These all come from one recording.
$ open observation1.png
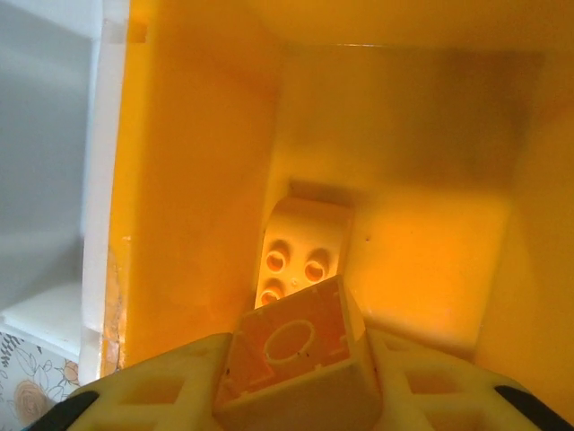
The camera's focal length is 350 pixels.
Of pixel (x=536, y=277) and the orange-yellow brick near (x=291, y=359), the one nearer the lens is the orange-yellow brick near (x=291, y=359).
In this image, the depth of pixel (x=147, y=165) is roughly 10 cm.
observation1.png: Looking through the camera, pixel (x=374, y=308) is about 15 cm away.
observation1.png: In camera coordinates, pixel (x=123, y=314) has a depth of 10 cm.
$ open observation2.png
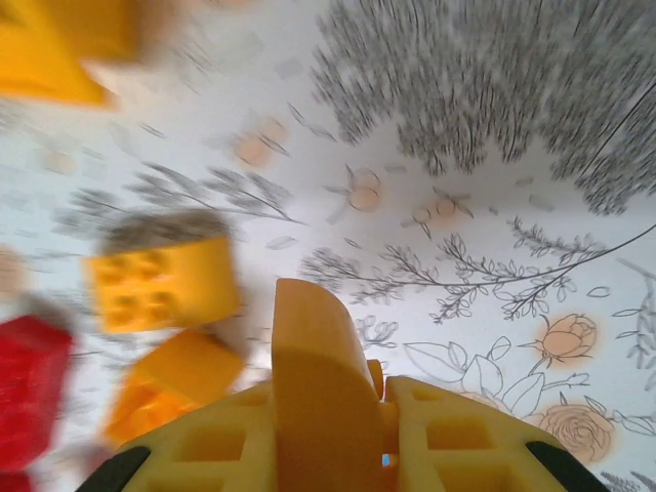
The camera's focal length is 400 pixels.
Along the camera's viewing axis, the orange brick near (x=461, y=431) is 7 cm out.
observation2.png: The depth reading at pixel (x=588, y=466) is 15 cm.
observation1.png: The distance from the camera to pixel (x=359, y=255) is 15 cm.
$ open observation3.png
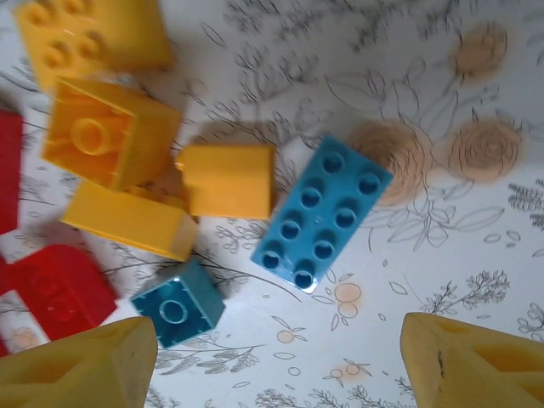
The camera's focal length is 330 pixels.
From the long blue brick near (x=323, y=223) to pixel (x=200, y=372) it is 12 cm.
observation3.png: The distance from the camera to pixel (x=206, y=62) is 15 cm.
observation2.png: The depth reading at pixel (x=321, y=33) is 15 cm.
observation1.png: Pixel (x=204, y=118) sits 11 cm from the camera.
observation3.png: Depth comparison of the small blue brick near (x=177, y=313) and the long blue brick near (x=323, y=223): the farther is the small blue brick.
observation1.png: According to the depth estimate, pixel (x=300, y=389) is 6 cm from the camera.
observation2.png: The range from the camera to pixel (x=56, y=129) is 17 cm.
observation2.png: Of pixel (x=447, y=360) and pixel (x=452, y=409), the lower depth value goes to pixel (x=452, y=409).
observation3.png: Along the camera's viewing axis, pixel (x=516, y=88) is 13 cm out.
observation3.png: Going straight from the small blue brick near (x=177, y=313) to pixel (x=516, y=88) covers 18 cm.
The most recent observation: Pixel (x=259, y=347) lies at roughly 18 cm from the camera.
